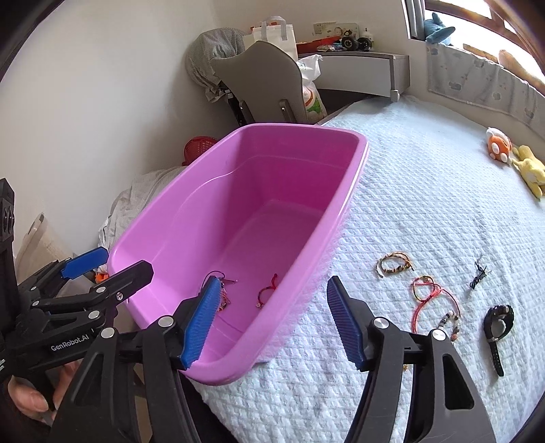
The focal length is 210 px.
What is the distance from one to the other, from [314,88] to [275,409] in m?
1.026

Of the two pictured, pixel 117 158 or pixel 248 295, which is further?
pixel 117 158

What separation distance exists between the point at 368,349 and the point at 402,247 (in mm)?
341

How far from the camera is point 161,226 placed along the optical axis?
29.2 centimetres

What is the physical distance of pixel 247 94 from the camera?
79.2 cm

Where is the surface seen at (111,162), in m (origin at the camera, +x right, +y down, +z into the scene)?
(-0.874, -0.376, 0.832)

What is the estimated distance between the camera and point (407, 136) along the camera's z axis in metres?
0.555

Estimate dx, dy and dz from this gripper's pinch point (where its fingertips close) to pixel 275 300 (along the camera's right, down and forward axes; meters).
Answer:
(0.000, 0.012, 0.016)

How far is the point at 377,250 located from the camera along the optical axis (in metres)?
0.348

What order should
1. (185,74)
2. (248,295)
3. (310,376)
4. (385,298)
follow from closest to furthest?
(310,376), (385,298), (248,295), (185,74)

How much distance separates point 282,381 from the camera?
24.8 cm

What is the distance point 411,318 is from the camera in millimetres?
256

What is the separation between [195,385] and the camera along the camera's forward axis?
268 mm

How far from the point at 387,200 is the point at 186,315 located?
0.452 m

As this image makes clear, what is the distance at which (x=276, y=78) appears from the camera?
0.630 metres

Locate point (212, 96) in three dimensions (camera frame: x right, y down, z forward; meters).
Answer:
(-0.343, -0.764, 0.964)

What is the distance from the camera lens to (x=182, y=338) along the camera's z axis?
7.0cm

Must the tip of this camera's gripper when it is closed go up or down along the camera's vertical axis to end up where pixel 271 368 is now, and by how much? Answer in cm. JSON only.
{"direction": "down", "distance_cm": 16.5}

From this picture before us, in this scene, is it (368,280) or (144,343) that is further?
(368,280)

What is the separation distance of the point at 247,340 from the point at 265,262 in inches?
10.08

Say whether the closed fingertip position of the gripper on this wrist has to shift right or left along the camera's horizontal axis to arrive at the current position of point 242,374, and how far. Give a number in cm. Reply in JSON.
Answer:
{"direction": "left", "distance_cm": 2.3}

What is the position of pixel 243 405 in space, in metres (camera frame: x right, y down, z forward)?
(-0.044, 0.256, 0.231)

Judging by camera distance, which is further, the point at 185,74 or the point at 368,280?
the point at 185,74

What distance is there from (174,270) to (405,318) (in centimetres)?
38.8

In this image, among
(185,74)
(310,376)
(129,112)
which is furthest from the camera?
(185,74)

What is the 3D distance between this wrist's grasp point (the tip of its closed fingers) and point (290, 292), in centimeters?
2.2
